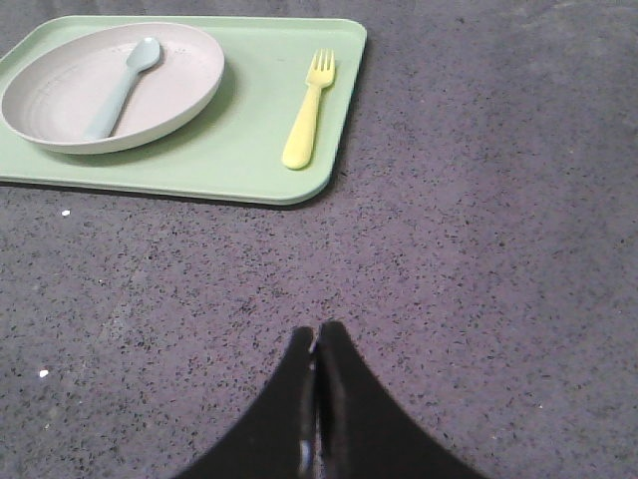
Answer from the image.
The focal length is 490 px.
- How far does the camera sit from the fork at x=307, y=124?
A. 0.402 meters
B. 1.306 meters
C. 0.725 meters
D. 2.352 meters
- A
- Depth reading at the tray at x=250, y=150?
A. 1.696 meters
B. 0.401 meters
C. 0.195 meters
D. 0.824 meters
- B
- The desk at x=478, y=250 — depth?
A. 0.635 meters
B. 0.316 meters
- B
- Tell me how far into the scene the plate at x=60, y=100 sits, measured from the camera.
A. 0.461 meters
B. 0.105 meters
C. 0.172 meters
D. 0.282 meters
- A
